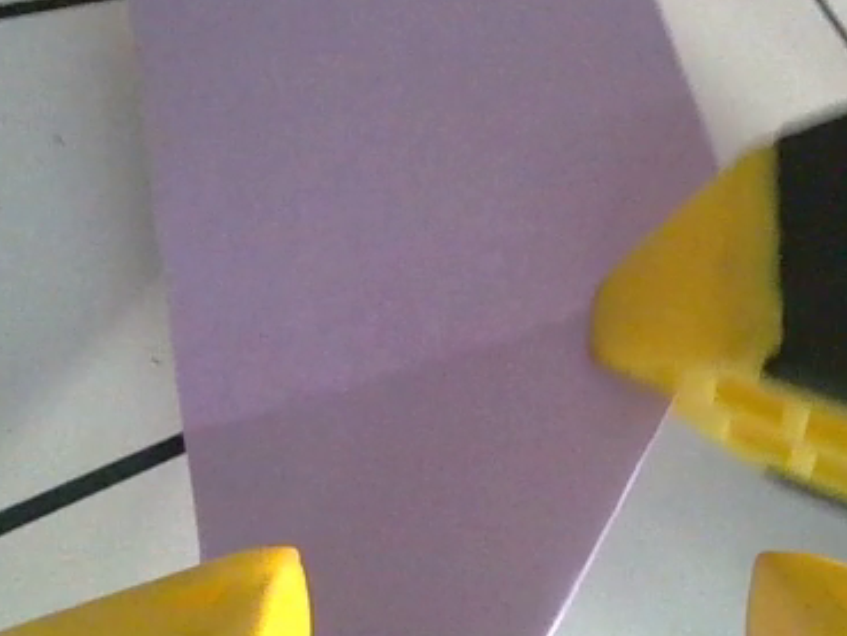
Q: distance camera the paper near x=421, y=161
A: around 0.164 m
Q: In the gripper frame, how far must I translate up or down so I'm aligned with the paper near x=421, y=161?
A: up by 0.016 m
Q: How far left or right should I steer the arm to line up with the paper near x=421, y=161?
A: left by 0.018 m
